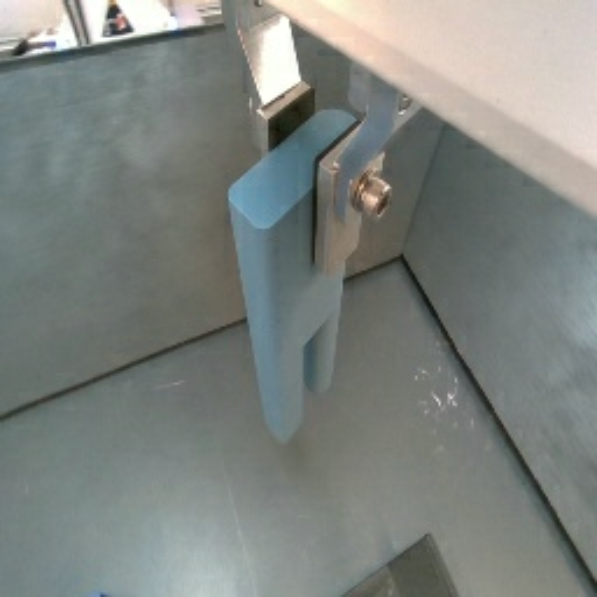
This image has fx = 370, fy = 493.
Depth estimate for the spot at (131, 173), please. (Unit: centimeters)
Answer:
32.7cm.
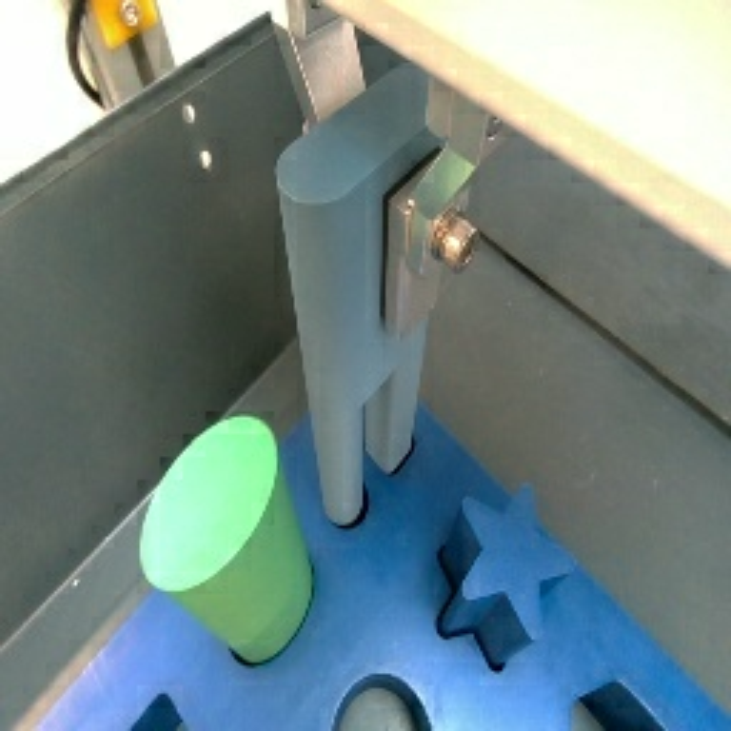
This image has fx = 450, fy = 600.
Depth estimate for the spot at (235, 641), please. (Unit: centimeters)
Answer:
16.0cm.
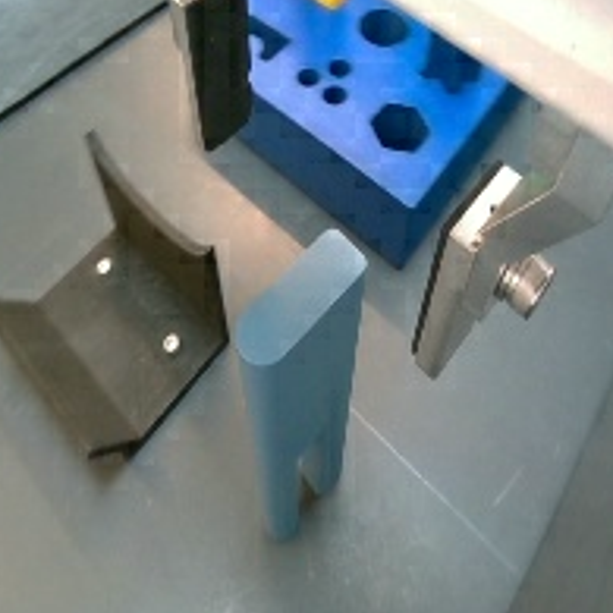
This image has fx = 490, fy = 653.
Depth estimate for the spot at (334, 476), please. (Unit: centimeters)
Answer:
28.6cm.
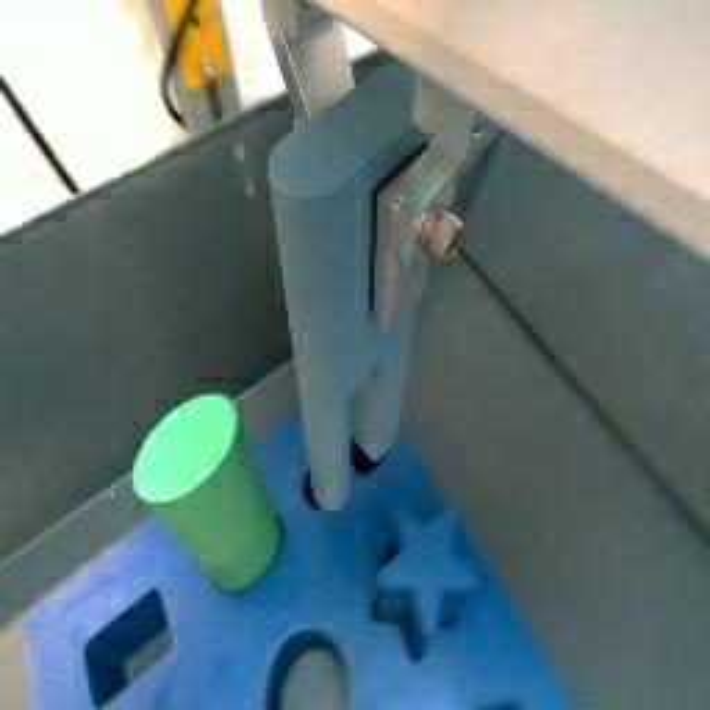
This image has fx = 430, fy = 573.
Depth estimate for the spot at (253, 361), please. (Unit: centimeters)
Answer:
34.8cm.
